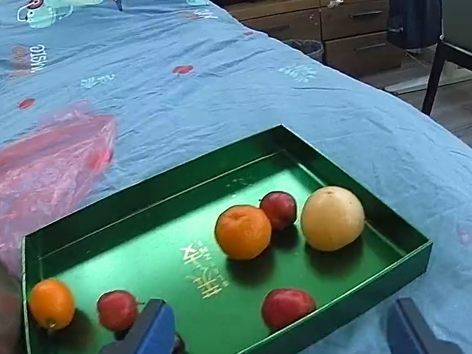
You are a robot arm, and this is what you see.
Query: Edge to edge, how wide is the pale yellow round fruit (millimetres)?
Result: 50 millimetres
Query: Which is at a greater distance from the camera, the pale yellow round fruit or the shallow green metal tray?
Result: the shallow green metal tray
